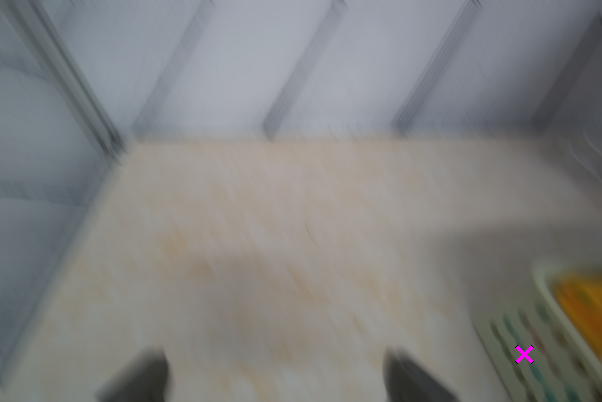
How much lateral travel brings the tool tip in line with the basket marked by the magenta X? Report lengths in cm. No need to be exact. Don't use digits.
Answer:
right: nineteen centimetres
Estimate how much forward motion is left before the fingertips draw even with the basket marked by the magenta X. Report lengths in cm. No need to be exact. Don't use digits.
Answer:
six centimetres
